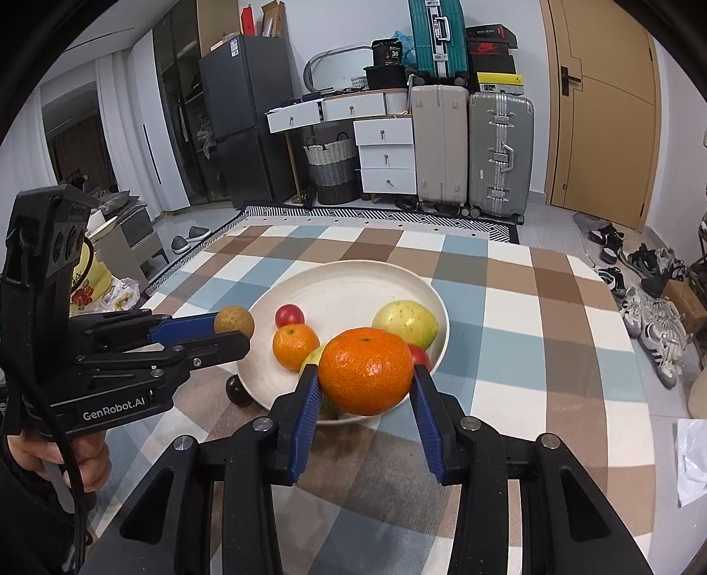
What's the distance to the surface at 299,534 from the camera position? 0.137 m.
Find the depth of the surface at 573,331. 0.238 m.
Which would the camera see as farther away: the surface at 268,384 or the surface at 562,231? The surface at 562,231.
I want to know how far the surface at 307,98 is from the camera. 1.630 m.
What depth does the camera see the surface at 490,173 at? 1.418 m.
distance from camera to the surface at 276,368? 0.264 m.
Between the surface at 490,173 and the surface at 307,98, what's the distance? 1.357 m.
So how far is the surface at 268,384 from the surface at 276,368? 0.021 m.
